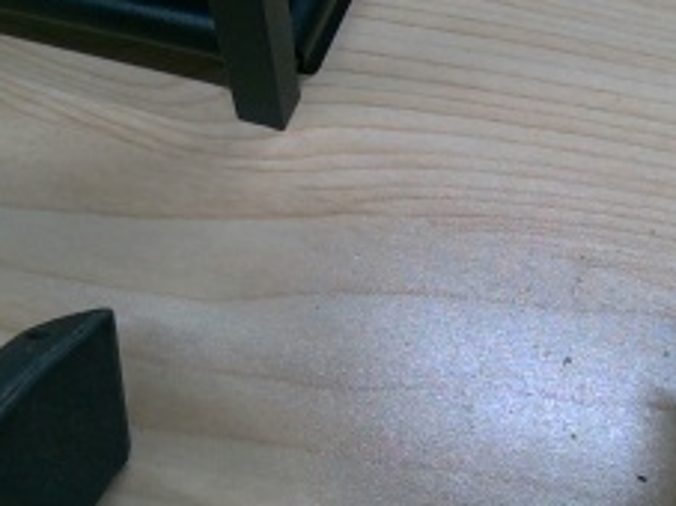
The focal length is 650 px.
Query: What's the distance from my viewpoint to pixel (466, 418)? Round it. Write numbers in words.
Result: five inches
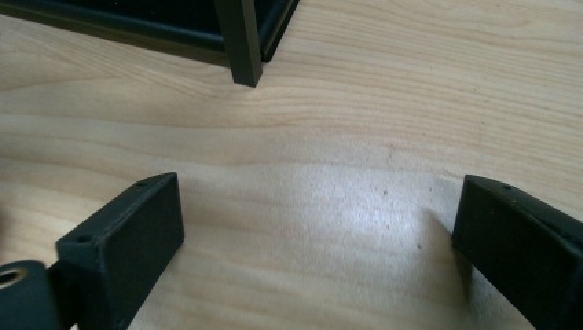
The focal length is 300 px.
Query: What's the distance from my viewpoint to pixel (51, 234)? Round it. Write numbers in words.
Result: five inches
